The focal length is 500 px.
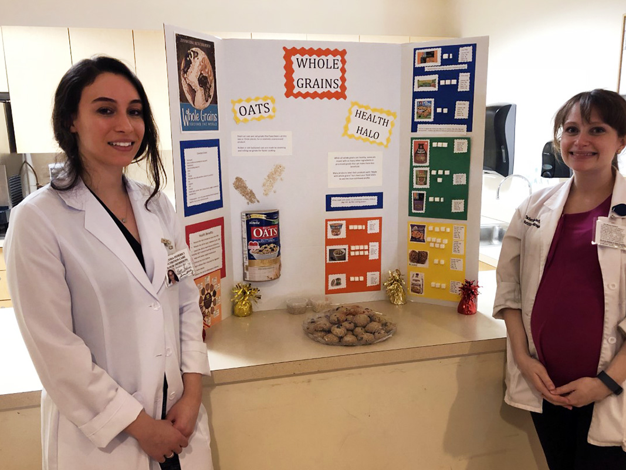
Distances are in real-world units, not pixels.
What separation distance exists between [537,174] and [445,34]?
5.38 feet

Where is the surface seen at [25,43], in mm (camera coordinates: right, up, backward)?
(-1950, 1296, -3424)

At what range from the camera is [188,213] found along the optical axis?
1617 mm

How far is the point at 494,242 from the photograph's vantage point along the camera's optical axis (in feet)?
12.0

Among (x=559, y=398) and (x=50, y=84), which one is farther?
(x=50, y=84)

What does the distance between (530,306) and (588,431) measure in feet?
1.17

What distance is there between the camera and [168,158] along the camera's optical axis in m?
4.12

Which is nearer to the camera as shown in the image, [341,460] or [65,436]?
[65,436]

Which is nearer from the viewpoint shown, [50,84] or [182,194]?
[182,194]

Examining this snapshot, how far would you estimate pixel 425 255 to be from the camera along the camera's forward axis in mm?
1914

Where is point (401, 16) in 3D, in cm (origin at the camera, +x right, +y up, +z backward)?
(73, 180, -408)

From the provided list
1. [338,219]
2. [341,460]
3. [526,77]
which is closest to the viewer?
[341,460]

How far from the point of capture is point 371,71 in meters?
1.81

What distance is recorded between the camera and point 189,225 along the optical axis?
1622 millimetres

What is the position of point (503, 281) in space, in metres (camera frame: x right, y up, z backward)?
(0.58, -0.14, -1.50)

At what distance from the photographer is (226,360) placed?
1.49m

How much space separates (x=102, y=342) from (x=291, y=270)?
0.89 m

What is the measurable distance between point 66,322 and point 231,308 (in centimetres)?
85

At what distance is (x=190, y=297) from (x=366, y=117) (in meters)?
0.95

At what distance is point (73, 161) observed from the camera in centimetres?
110

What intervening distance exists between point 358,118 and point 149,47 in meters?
2.35

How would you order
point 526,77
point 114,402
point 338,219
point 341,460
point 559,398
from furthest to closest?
point 526,77 → point 338,219 → point 341,460 → point 559,398 → point 114,402

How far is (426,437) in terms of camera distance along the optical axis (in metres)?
1.63
